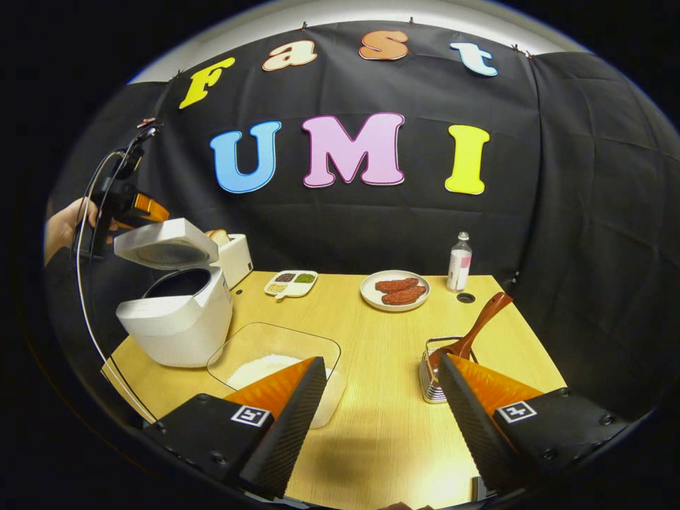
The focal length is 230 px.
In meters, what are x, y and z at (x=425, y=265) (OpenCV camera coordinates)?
(0.326, 0.044, 0.827)

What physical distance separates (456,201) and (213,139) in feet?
3.343

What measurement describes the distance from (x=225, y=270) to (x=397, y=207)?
0.632 metres

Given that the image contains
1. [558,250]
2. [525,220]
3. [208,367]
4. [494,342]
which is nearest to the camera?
[208,367]

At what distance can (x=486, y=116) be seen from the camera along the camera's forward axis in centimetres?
56.9

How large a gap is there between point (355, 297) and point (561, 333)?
832 millimetres

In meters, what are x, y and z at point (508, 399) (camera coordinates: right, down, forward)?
(0.070, 0.074, 0.059)

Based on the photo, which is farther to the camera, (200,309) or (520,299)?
(520,299)

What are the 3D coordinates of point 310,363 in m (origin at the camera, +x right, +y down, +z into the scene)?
(-0.021, 0.076, 0.126)

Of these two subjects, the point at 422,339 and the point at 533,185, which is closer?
the point at 422,339

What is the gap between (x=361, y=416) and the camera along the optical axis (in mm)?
268

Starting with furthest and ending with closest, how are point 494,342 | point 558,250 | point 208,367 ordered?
point 558,250 > point 494,342 > point 208,367

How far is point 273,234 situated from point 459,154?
0.770 meters

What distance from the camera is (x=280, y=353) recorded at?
40.9 cm

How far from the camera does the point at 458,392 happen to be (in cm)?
8.3

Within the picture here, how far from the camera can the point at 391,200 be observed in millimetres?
755

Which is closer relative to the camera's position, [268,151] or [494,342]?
[494,342]

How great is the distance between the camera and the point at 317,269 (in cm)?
89.1

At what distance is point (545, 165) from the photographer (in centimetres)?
56.0

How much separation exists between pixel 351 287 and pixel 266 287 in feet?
0.889

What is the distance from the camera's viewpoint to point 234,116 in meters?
0.682

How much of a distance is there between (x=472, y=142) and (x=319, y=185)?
23.20 inches

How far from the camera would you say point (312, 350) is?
0.368m
